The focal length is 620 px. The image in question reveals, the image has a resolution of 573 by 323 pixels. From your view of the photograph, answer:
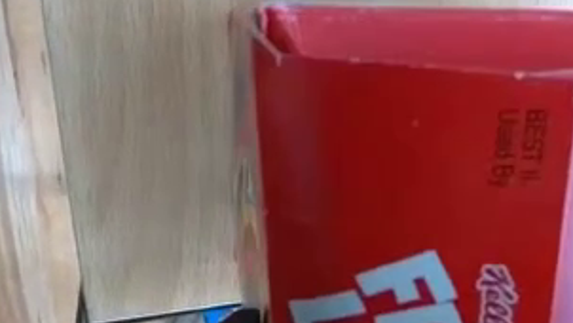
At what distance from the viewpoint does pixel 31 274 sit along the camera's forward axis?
12.57 inches

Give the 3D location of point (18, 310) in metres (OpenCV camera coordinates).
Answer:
(-0.139, 0.078, 0.321)

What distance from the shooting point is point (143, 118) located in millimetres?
170

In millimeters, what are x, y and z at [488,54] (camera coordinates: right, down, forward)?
(21, -11, 65)

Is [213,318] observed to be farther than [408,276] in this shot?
Yes

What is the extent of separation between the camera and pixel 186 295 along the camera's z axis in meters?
0.18

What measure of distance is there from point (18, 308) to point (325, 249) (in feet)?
0.99

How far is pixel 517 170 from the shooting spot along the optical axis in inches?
2.32

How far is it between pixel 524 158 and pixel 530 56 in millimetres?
12

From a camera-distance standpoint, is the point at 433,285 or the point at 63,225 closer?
the point at 433,285

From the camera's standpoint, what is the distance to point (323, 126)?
0.06m

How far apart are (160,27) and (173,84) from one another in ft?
0.05

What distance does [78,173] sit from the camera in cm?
16.9

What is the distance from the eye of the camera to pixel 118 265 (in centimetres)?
17.8

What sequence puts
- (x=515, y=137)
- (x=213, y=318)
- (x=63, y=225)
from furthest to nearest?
1. (x=63, y=225)
2. (x=213, y=318)
3. (x=515, y=137)

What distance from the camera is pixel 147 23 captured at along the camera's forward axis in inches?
6.49

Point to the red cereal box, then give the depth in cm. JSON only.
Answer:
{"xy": [448, 265], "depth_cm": 6.3}
